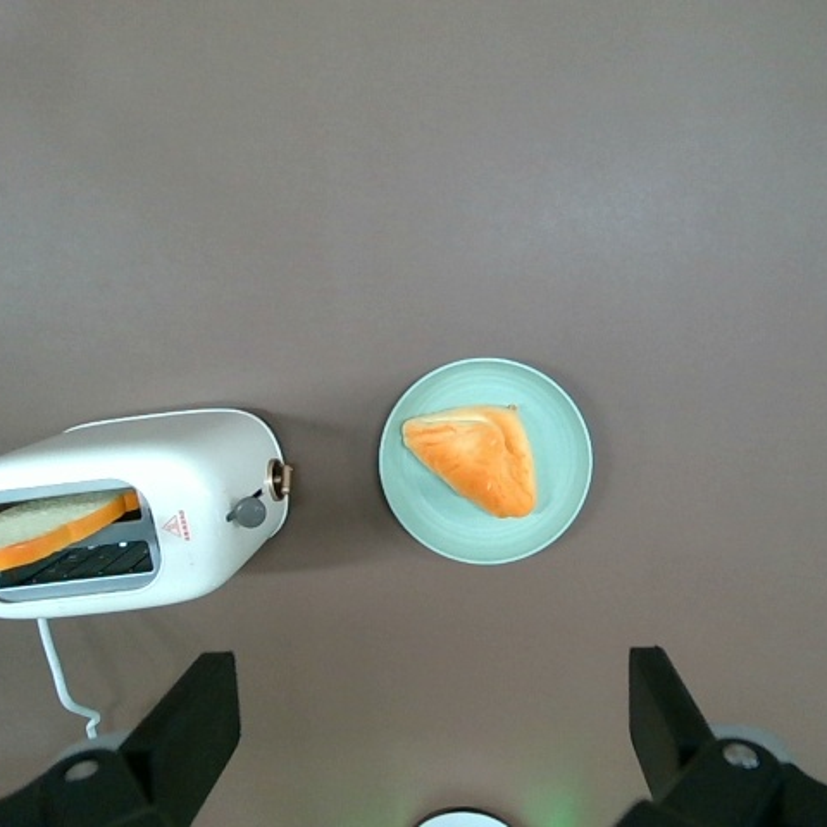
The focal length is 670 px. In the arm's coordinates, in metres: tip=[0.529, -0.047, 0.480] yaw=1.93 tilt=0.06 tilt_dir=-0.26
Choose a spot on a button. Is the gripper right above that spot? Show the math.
Button: at (247, 509)
Going straight down, the gripper lands at: (491, 381)
Offset right in the image ≈ -0.185 m
Offset up in the image ≈ -0.077 m
Image right, in the arm's axes = (cos(yaw), sin(yaw)) = (cos(1.93), sin(1.93)) = (-0.352, 0.936)
Image up, in the arm's axes = (-sin(yaw), cos(yaw)) = (-0.936, -0.352)
Move = offset right × image right + offset up × image up = -0.185 × (-0.352, 0.936) + (-0.077) × (-0.936, -0.352) = (0.137, -0.146) m
New position = tip + move = (0.529, -0.047) + (0.137, -0.146) = (0.666, -0.193) m
Distance to move = √(0.137² + (-0.146)²) = 0.200 m
Lined up (within 0.02 m)? 0.200 ≥ 0.02, so no
